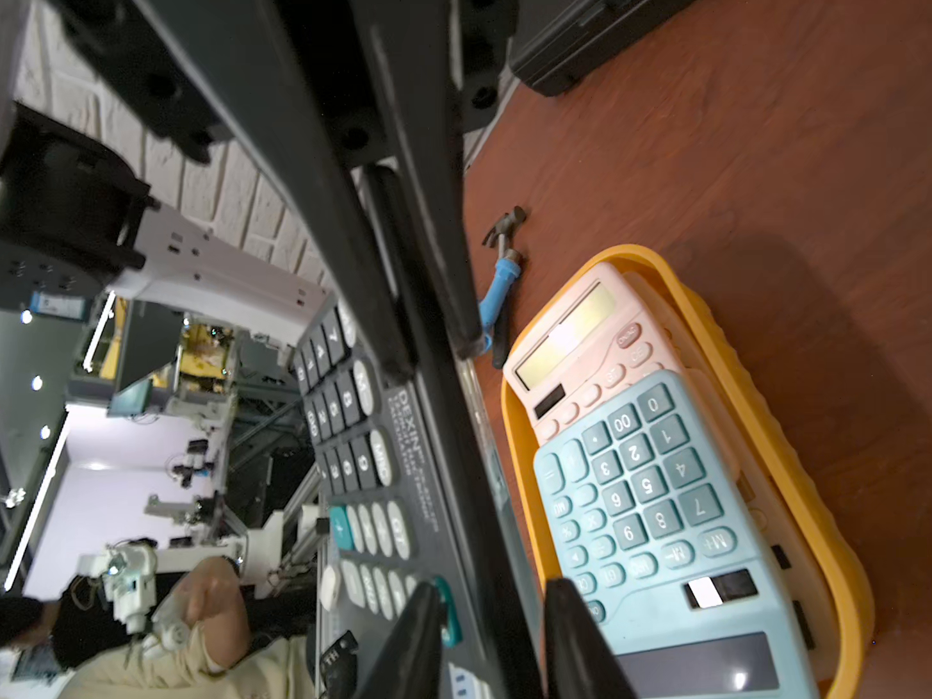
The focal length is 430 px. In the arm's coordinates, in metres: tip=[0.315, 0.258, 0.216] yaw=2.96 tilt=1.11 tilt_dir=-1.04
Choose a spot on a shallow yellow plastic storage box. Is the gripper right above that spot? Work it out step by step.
Shallow yellow plastic storage box: pixel (638, 259)
Going straight down, the gripper lands at: (498, 606)
Error right in the picture: about -0.053 m (measured in the arm's xy plane; from this camera angle, the point appears right of the landing spot)
Error up in the picture: about 0.152 m
Picture right, in the arm's axes = (cos(yaw), sin(yaw)) = (cos(2.96), sin(2.96)) = (-0.984, 0.181)
Picture up, in the arm's axes = (-sin(yaw), cos(yaw)) = (-0.181, -0.984)
Move = error right * picture right + error up * picture up = -0.053 * (-0.984, 0.181) + 0.152 * (-0.181, -0.984) = (0.025, -0.159) m
Goal = tip + move = (0.315, 0.258) + (0.025, -0.159) = (0.340, 0.099) m
Distance to move = sqrt(0.025^2 + (-0.159)^2) = 0.161 m
Lined up (within 0.02 m)? 0.161 >= 0.02, so no
